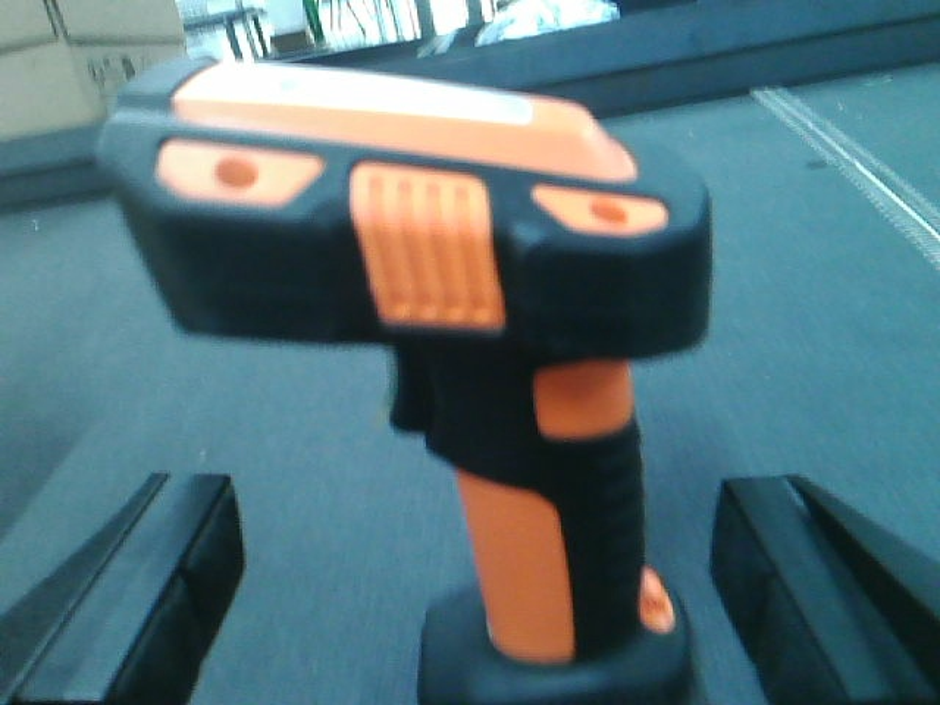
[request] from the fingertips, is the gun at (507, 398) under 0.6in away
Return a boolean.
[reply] False
